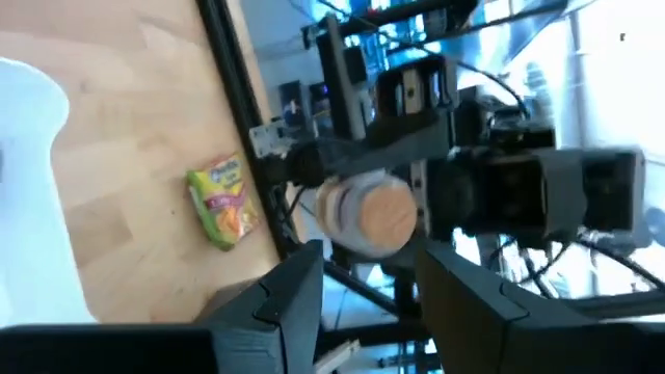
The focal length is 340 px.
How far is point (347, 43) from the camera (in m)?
1.01
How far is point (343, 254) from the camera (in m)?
0.17
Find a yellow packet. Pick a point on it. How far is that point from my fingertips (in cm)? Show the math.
Where the fingertips would meet: pixel (366, 249), depth ≈ 11.0 cm
Yellow packet: pixel (218, 187), depth ≈ 42.2 cm
Ahead = object depth − fingertip depth = 42.2 − 11.0 = 31.2 cm
Right of the fingertips ≈ -15.6 cm
Down from the fingertips ≈ -2.3 cm
Total distance = √(ahead² + right² + down²) = √(31.2² + (-15.6)² + (-2.3)²) = 35.0 cm
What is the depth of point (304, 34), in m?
1.02
